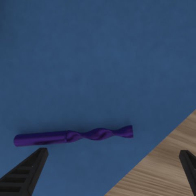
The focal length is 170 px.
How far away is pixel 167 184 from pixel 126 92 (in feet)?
0.280

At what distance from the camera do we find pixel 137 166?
0.108m

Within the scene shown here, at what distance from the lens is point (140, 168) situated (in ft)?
0.359

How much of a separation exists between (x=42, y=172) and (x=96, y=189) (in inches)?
1.62

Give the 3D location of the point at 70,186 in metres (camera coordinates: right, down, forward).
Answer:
(-0.019, 0.064, 0.124)

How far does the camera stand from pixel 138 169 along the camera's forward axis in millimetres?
110

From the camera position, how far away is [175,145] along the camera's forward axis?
0.313 feet

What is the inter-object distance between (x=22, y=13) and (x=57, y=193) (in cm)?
12.3

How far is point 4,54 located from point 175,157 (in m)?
0.105

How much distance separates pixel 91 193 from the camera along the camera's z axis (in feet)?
0.420

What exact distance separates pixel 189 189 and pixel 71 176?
0.287ft

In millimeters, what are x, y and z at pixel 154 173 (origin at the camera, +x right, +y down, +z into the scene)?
(38, 51, 112)

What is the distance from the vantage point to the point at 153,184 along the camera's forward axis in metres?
0.119

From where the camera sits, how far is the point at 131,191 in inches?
4.97

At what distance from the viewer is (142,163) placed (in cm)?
10.6

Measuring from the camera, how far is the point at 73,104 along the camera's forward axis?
8.2 centimetres

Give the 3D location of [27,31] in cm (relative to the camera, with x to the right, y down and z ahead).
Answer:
(-2.6, -2.4, 6.5)
